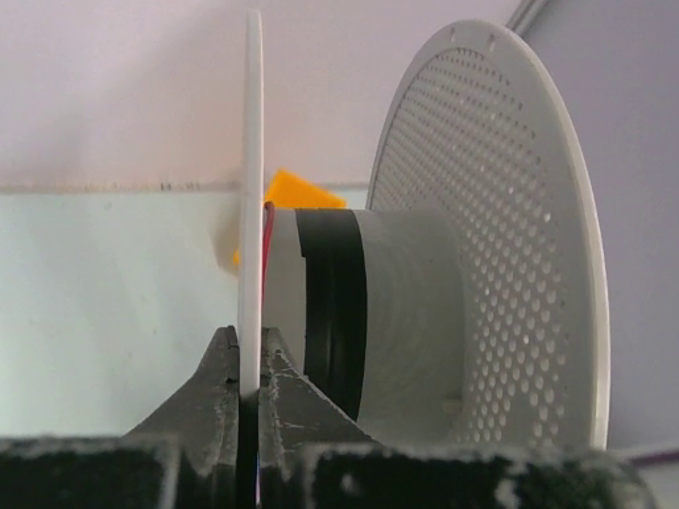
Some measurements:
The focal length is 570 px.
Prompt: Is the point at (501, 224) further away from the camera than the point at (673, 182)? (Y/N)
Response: N.

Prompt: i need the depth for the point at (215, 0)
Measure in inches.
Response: 26.9 inches.

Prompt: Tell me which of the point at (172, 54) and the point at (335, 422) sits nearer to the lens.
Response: The point at (335, 422).

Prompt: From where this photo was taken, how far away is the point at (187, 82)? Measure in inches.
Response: 29.4 inches.

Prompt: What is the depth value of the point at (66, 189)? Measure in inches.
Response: 30.0 inches.

